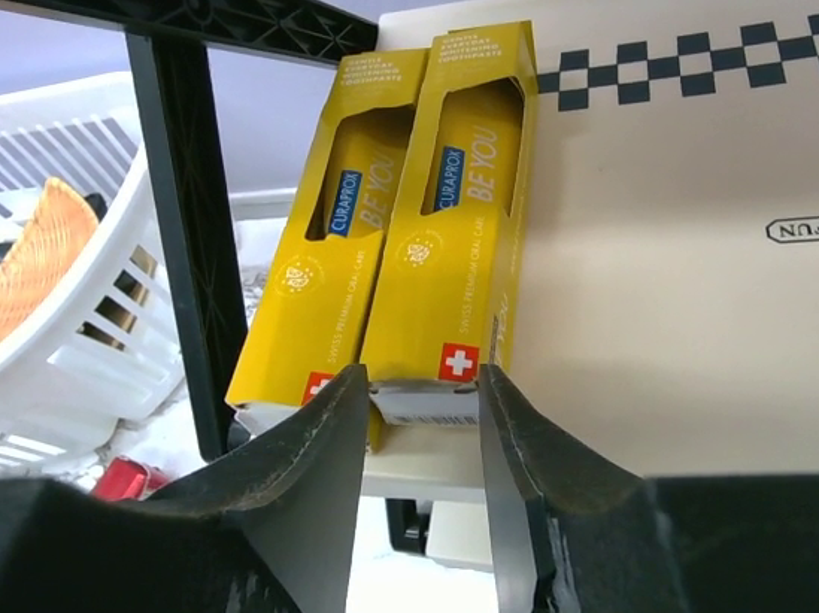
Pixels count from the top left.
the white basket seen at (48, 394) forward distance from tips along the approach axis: 5.4in
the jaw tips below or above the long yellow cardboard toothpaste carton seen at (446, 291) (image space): below
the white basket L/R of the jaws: left
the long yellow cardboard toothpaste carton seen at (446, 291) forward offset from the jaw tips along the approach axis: 1.1in
